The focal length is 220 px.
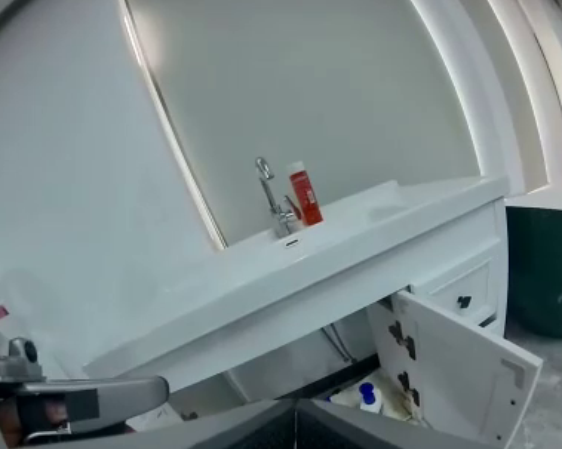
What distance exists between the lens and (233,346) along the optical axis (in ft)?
1.13

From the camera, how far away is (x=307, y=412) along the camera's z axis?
0.244ft

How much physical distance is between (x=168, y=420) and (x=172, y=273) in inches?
21.45

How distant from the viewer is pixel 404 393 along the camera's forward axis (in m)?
0.49

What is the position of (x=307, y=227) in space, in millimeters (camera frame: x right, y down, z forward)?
(90, 9, 768)

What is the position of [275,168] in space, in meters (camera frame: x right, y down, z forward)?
(-0.026, -0.239, 0.972)

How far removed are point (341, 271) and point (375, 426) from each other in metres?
0.31

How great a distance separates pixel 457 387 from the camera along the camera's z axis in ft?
0.81

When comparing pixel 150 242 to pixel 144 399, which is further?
pixel 150 242

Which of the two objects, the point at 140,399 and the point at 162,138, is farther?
the point at 162,138

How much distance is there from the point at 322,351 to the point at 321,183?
2.460 ft

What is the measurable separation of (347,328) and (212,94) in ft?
3.81

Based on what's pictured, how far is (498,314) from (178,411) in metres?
0.90

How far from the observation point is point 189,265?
0.80 m

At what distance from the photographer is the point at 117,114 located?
75.0 cm

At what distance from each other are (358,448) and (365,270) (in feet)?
1.14

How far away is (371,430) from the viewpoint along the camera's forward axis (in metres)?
0.05

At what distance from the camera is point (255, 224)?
3.163 feet

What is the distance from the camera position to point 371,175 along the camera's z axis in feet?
3.38

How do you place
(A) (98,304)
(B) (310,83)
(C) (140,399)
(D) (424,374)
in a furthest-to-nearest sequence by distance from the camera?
1. (B) (310,83)
2. (A) (98,304)
3. (D) (424,374)
4. (C) (140,399)

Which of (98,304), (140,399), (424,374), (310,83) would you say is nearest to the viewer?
(140,399)

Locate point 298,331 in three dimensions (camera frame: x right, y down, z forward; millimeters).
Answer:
(30, 186, 360)

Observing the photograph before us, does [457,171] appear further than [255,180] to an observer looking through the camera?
Yes
